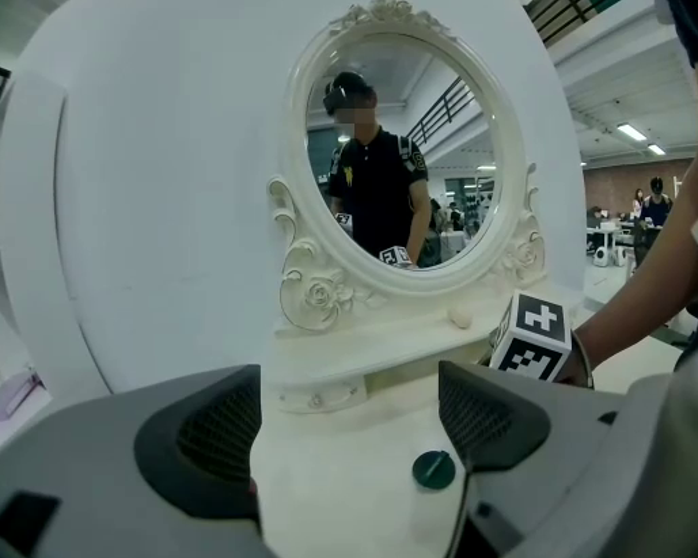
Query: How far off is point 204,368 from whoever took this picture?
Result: 49.0 cm
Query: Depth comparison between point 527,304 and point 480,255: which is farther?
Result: point 480,255
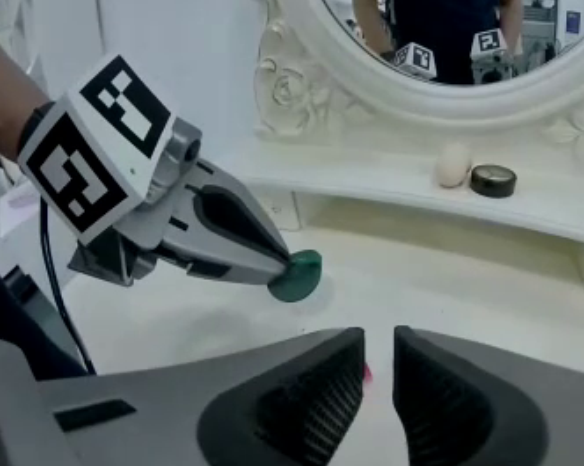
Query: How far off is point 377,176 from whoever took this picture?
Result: 30.1 cm
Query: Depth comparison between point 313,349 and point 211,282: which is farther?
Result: point 211,282
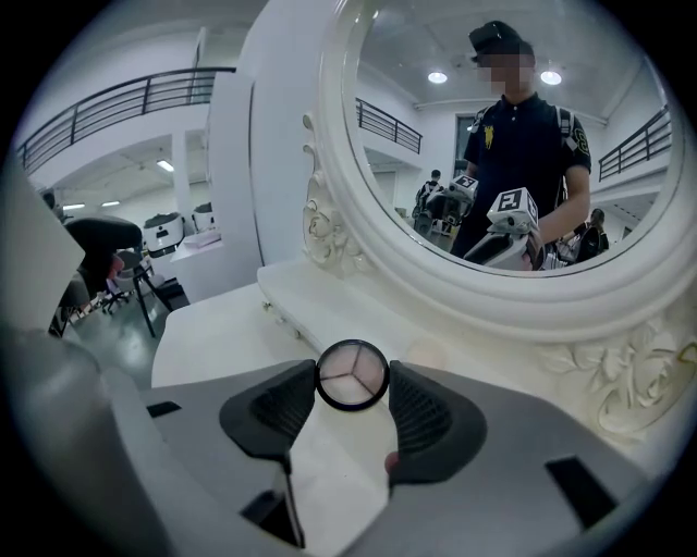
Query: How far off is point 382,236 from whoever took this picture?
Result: 20.0 cm
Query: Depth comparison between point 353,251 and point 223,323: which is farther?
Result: point 223,323
